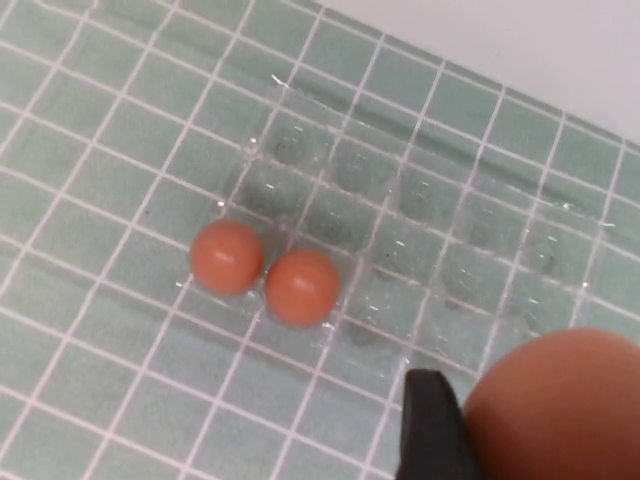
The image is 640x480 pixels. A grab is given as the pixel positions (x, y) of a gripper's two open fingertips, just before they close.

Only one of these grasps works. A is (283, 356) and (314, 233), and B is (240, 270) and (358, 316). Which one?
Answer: A

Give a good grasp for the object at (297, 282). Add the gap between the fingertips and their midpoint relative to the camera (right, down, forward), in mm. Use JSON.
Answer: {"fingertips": [[248, 327], [352, 258]], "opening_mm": 75, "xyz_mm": [-10, 23, 359]}

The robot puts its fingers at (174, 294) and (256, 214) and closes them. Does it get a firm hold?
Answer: Yes

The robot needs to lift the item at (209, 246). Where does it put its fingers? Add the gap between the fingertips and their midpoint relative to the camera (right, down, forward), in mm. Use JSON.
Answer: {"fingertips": [[219, 213], [238, 315]], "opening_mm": 63, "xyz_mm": [-52, 6, 355]}

